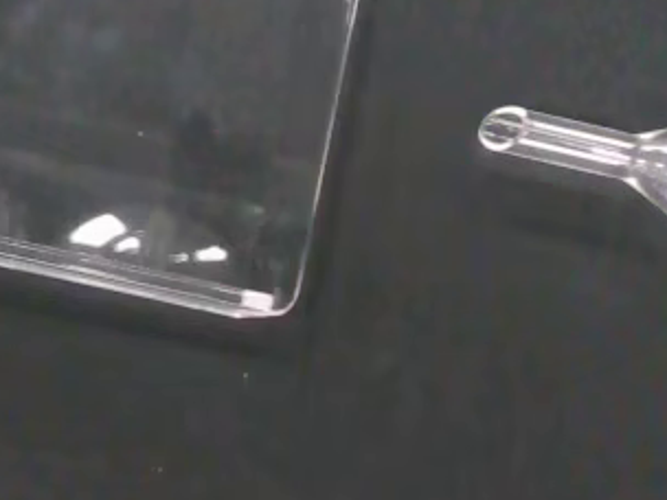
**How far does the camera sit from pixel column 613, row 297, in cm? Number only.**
32

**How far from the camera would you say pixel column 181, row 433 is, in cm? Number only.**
30

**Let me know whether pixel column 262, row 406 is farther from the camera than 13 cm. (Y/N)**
Y

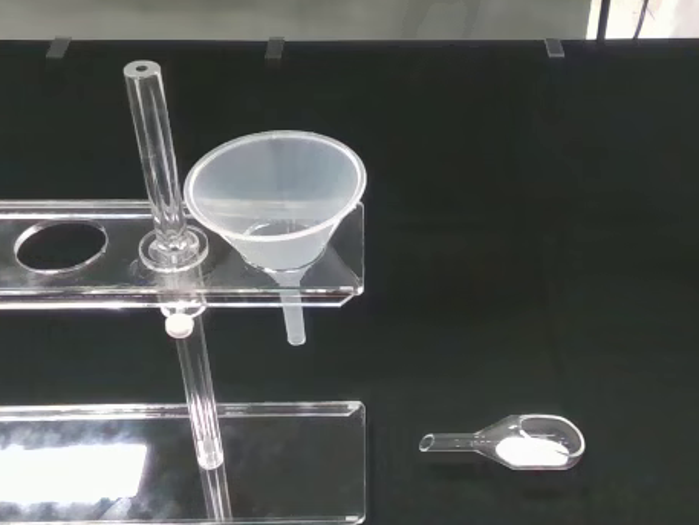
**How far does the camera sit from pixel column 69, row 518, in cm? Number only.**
58

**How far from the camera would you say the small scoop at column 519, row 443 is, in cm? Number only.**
60

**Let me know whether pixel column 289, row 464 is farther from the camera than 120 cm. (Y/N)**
N

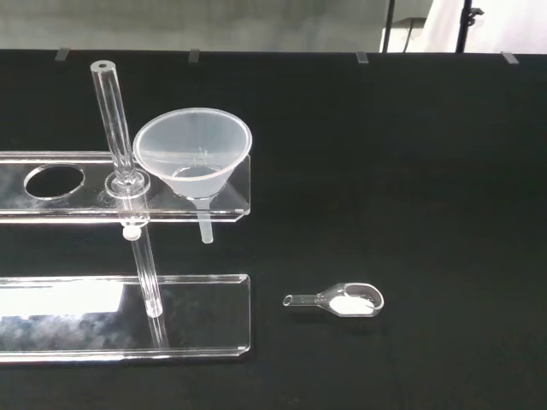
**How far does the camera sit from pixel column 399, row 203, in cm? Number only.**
69

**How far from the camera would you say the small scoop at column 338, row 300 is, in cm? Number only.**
56

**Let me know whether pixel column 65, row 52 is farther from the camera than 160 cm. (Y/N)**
N

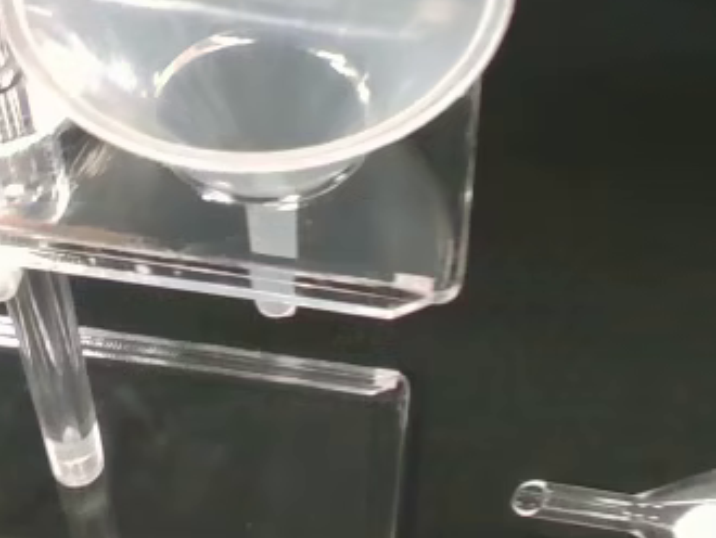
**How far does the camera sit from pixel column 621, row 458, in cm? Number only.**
43

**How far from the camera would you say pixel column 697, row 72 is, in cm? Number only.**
53

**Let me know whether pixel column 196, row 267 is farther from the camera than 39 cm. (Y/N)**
N

